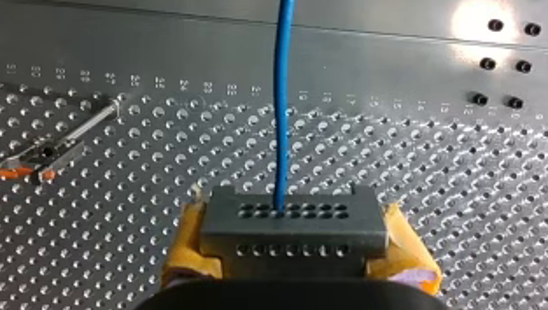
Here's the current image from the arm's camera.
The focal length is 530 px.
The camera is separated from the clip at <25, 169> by 29.4cm.
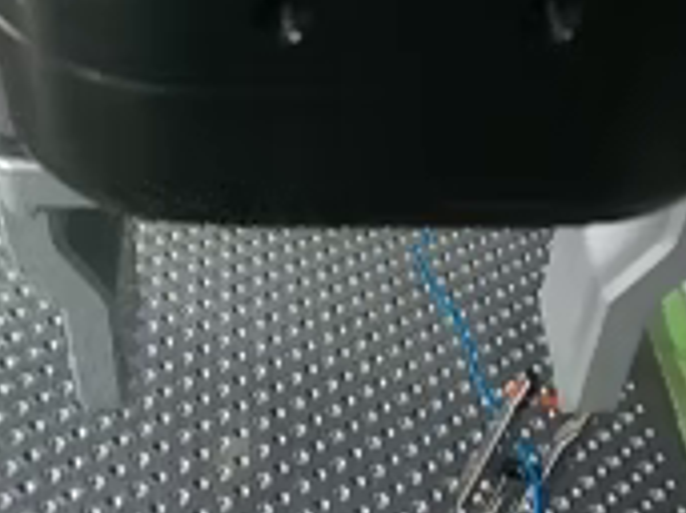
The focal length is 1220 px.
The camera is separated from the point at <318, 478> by 59.4cm.
